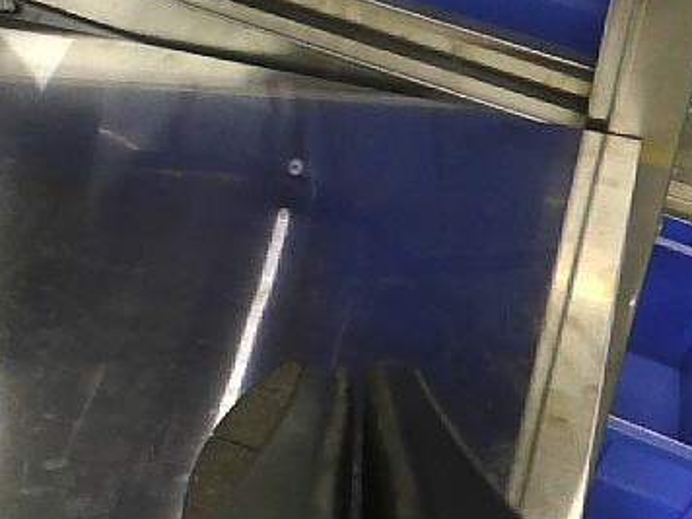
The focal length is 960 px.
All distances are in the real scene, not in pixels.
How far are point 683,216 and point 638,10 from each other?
0.659 ft

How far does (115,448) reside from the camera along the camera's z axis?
42.6 cm

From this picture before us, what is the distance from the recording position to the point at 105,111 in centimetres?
65.0

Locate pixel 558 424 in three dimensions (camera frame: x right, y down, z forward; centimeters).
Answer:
(9.8, 7.6, 45.0)

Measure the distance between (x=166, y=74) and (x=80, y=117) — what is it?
0.270 ft

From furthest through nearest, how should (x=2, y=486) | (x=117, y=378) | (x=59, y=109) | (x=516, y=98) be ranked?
(x=516, y=98) > (x=59, y=109) > (x=117, y=378) > (x=2, y=486)

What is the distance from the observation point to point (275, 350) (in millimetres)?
477

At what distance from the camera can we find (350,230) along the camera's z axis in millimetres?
561

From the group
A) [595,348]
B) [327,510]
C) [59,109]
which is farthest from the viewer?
[59,109]

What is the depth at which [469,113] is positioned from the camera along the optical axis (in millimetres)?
674

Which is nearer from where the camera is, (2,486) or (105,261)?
(2,486)

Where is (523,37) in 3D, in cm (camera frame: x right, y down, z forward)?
(13.3, -16.5, 70.6)

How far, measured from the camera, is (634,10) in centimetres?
60.5

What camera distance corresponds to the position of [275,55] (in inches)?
28.27

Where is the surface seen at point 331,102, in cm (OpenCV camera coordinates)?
(-1.0, -11.2, 67.8)

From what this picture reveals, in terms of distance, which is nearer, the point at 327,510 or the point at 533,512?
the point at 327,510

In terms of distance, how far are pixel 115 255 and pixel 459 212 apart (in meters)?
0.203

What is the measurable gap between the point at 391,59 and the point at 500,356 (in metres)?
0.302

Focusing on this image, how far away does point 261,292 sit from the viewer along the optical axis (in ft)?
1.680

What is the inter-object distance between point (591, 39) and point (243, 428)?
1.469 ft

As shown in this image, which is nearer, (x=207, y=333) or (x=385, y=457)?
(x=385, y=457)

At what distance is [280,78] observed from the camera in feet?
2.302

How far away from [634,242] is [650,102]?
9.5 centimetres
